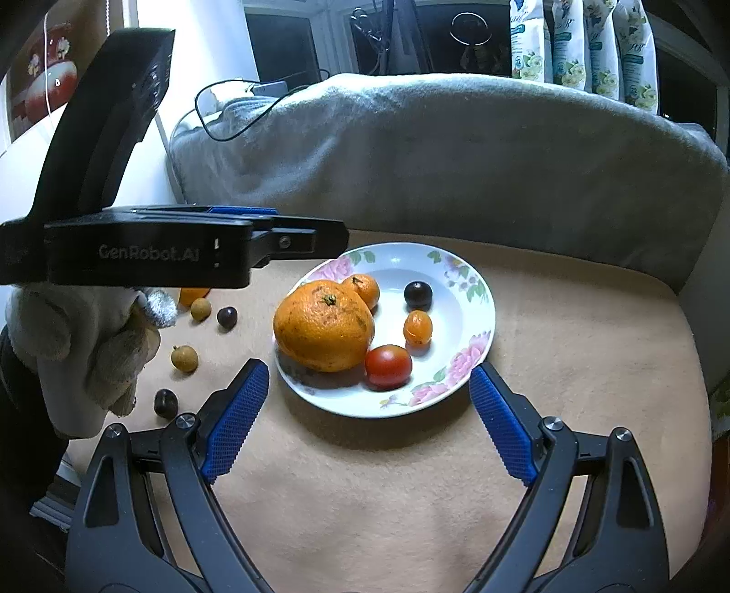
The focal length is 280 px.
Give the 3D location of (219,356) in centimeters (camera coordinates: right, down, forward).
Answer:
(-14.6, 6.8, 24.5)

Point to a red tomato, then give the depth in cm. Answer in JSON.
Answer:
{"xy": [388, 366], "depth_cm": 18.2}

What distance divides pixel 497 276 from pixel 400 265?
0.315ft

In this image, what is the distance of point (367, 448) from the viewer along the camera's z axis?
6.47 inches

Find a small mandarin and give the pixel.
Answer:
(365, 290)

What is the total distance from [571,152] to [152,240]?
288 mm

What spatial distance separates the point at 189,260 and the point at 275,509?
168mm

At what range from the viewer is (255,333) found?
262 millimetres

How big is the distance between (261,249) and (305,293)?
0.342 ft

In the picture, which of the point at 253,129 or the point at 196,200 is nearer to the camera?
the point at 253,129

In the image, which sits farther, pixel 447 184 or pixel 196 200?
pixel 196 200

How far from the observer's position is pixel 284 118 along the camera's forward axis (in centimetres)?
27.5

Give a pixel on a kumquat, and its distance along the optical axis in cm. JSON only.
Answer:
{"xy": [418, 327], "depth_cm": 20.9}

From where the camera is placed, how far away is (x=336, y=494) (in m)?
0.14

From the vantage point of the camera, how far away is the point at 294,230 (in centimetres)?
10.6

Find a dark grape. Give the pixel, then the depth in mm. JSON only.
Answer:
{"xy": [419, 294], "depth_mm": 237}

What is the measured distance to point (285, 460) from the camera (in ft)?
0.54

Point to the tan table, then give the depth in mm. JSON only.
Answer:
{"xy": [388, 479], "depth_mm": 146}

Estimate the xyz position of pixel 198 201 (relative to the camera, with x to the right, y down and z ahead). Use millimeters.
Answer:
(-317, -163, 442)

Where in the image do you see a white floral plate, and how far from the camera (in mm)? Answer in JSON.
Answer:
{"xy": [475, 283], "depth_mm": 221}

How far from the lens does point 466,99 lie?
192 millimetres

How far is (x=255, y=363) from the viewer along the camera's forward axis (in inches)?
4.02

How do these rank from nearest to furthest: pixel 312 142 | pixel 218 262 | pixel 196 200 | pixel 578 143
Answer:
pixel 218 262
pixel 578 143
pixel 312 142
pixel 196 200
